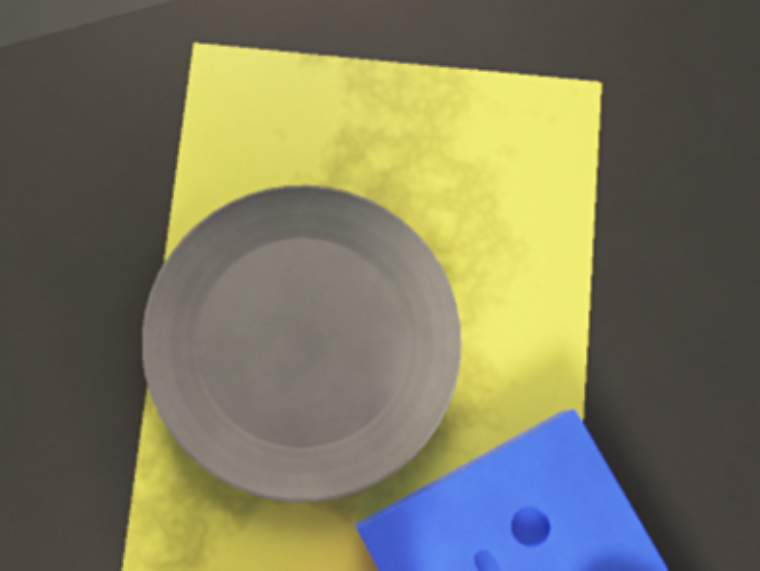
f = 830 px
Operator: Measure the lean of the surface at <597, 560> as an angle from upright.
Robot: 90°
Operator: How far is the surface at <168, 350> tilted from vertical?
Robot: 69°
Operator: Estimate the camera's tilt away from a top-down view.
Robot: 12°
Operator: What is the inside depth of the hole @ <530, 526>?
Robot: 8 mm
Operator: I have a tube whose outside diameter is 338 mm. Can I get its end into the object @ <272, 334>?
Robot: No
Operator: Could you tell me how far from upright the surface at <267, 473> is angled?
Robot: 69°
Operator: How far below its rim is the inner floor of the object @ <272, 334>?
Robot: 11 mm
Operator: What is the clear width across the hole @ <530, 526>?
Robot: 21 mm
